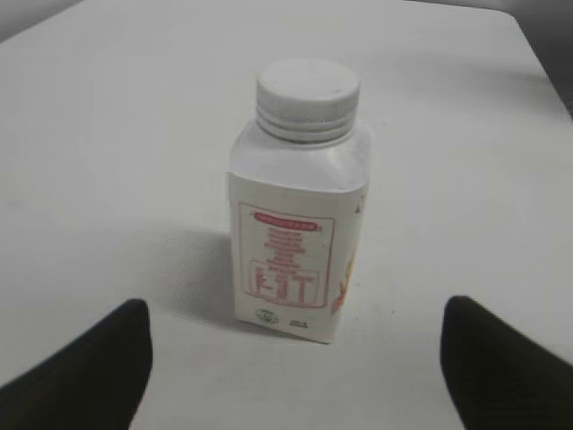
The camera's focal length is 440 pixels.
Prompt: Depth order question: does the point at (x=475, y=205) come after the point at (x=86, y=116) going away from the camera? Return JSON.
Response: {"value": false}

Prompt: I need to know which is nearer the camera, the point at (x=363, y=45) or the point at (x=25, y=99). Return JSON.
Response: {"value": "point at (x=25, y=99)"}

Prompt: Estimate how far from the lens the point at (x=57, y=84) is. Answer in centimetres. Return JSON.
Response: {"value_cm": 40.6}

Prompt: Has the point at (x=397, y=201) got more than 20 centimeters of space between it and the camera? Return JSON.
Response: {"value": true}

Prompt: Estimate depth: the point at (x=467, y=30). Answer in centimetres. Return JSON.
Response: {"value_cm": 58.5}

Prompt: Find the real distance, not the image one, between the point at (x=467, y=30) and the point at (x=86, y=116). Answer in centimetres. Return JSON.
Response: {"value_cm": 48.4}

